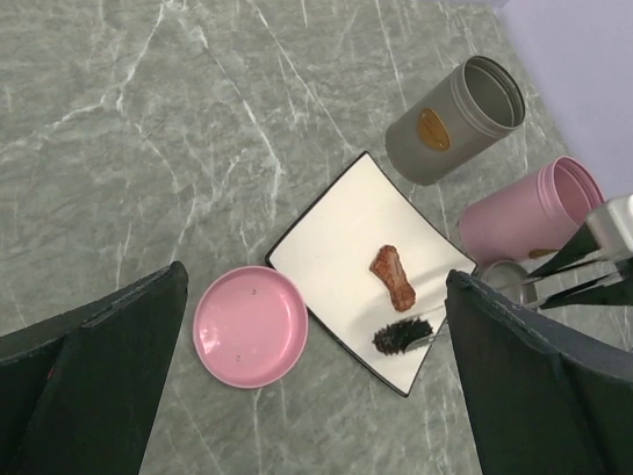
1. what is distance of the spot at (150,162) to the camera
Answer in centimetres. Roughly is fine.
47 centimetres
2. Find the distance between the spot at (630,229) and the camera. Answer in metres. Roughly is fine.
0.30 metres
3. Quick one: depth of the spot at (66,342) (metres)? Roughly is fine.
0.09 metres
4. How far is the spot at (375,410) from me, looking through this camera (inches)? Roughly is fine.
19 inches
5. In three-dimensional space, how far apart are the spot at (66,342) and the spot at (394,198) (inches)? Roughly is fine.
21 inches
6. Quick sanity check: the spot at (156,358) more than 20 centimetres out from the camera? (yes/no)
no
